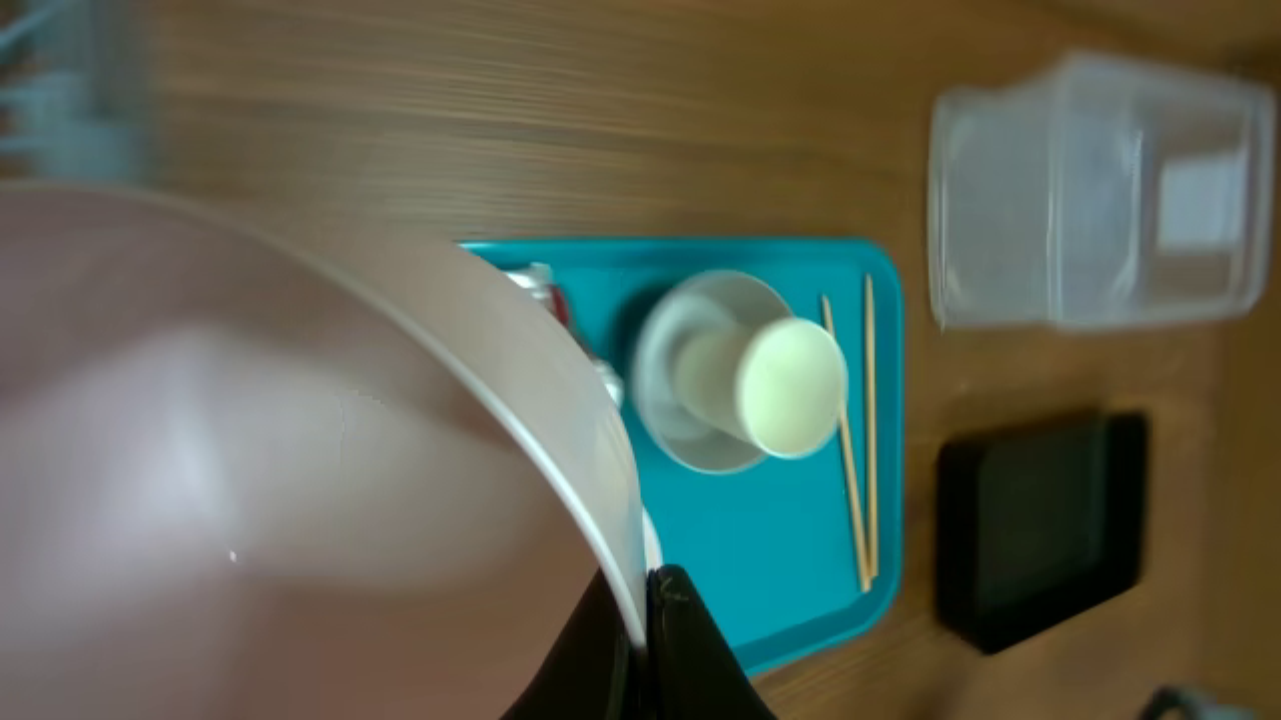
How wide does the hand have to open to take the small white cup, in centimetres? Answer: 6.4
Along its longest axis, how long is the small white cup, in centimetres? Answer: 10.0
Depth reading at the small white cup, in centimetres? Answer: 34.4
